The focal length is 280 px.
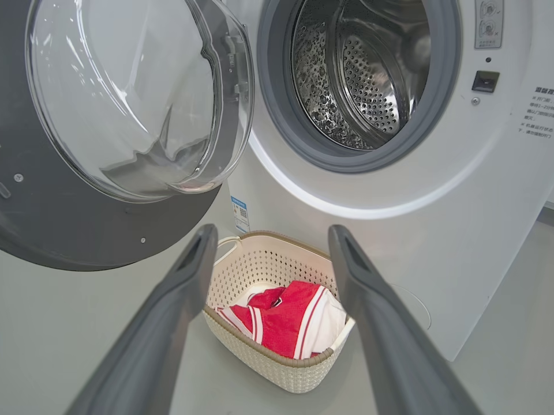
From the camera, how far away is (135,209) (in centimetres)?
34.1

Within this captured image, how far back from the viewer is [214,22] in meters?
0.33

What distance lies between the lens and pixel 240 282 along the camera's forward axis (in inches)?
23.83

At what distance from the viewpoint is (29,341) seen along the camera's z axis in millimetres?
523

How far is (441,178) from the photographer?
0.38 m

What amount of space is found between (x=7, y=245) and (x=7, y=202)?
0.04 meters

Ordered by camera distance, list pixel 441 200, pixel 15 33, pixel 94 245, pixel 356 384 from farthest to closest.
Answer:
1. pixel 356 384
2. pixel 441 200
3. pixel 94 245
4. pixel 15 33

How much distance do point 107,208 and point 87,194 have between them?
29 mm

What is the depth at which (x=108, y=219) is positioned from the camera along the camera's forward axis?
1.006 feet

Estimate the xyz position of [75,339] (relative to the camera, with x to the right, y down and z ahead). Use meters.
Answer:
(-0.415, 0.270, 0.531)

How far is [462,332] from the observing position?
434 mm

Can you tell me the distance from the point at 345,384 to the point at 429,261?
0.817 feet

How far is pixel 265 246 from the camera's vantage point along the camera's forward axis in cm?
60.2

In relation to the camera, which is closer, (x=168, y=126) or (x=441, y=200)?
(x=168, y=126)

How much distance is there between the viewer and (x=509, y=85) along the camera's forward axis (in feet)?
0.98

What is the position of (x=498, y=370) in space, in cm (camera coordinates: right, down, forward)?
(38.1, 28.0, 47.1)

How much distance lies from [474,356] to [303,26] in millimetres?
641

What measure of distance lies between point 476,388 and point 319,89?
0.56m

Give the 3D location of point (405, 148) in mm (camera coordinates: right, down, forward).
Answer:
(172, -79, 399)

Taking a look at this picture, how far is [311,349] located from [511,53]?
44.7 centimetres

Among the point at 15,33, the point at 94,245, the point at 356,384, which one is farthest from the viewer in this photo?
the point at 356,384

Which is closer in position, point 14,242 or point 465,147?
point 14,242

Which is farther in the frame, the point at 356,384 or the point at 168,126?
the point at 356,384
